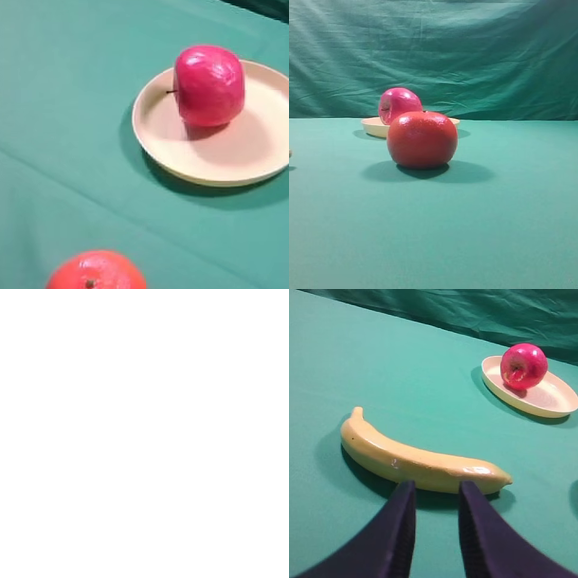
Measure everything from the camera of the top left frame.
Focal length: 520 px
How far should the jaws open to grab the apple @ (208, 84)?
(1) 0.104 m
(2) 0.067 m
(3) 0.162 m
(2)
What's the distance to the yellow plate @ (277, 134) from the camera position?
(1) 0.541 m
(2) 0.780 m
(1)
